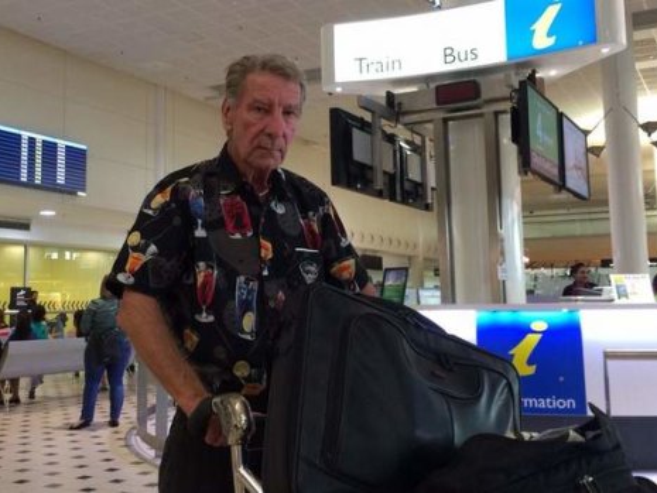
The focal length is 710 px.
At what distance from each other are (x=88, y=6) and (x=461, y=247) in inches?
239

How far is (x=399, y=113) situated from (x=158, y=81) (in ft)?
25.2

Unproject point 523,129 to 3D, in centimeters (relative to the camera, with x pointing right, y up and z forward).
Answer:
(112, 67, 414)

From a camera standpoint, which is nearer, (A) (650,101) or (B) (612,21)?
(B) (612,21)

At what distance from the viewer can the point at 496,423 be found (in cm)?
101

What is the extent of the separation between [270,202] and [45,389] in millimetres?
10627

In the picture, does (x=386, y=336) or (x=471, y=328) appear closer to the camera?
(x=386, y=336)

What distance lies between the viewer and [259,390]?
1273 millimetres

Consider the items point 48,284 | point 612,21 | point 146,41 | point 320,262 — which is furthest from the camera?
point 48,284

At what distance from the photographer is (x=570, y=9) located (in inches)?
174

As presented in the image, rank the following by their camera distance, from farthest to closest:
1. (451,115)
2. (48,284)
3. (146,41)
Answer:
(48,284)
(146,41)
(451,115)

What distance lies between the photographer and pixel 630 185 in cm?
888

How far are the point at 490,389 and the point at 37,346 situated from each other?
341 inches

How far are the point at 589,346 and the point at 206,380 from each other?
3780mm

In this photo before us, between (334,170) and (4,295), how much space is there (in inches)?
375

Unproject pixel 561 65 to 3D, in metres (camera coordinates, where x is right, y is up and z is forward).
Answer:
(1.52, 1.18, 4.71)

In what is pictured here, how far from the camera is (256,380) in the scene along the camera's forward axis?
1.27 metres

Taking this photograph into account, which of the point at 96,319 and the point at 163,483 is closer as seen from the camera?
the point at 163,483

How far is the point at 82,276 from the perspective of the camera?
13.4 m

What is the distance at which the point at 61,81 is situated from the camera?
10.2 m

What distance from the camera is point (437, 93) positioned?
4.92 m

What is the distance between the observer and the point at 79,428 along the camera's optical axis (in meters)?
6.96

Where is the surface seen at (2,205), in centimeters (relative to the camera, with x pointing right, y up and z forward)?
(-490, 62, 1053)
